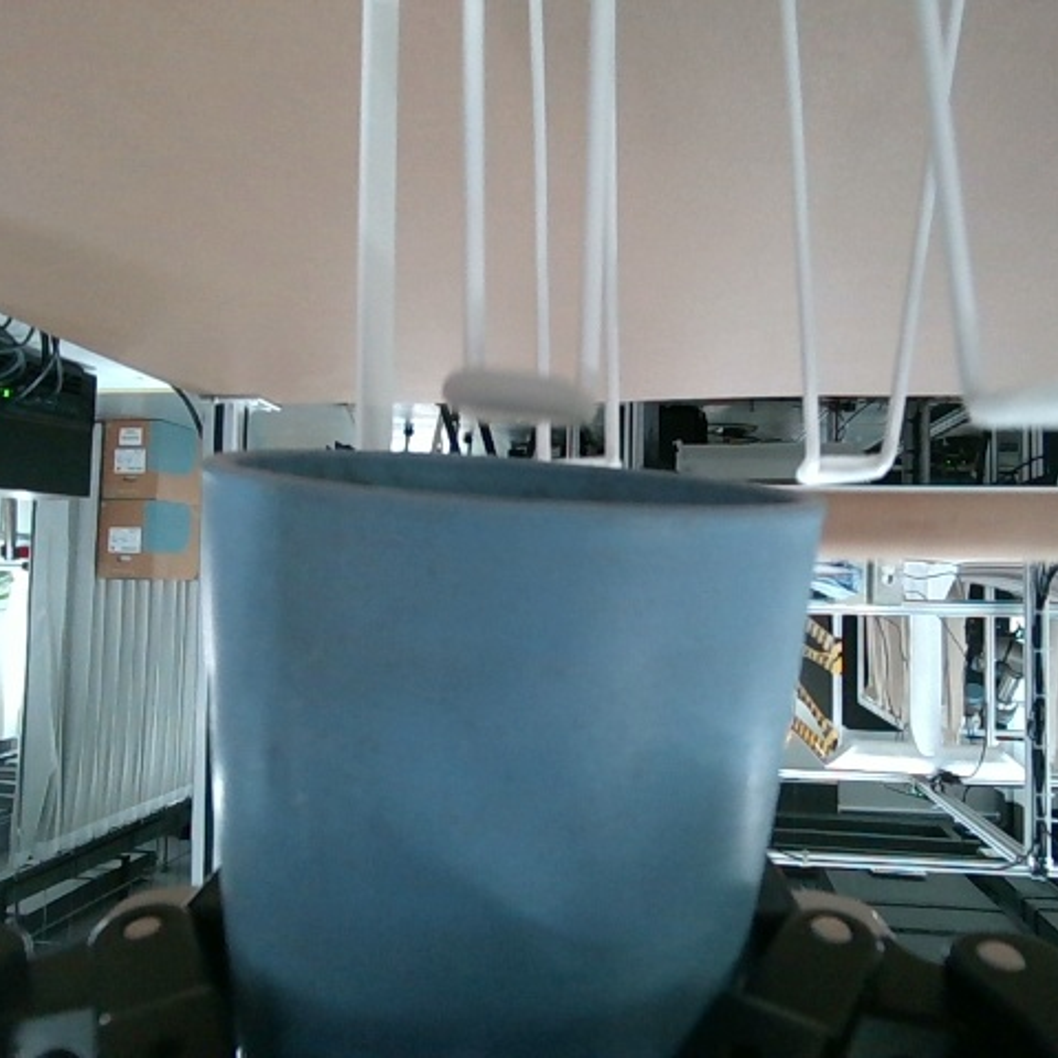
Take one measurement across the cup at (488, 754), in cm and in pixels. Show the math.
True size ~ 6.7 cm
Edges: (214, 754), (779, 754)
Apparent size = 779 - 214 = 565 px
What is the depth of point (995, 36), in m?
0.28
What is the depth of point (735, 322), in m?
0.60
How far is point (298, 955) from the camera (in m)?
0.09
